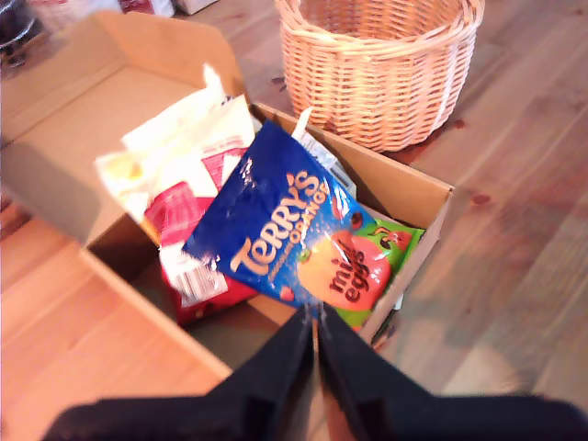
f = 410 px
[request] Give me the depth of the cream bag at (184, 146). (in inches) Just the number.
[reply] 12.5
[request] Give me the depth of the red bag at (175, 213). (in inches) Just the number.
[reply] 12.0
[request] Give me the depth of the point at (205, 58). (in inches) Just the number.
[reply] 15.1
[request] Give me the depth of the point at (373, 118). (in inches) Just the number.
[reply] 15.0
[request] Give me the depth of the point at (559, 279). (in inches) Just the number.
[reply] 12.9
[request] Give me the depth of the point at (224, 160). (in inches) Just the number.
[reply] 12.4
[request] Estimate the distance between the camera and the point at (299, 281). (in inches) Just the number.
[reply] 11.4
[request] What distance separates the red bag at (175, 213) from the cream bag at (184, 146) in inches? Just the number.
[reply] 2.1
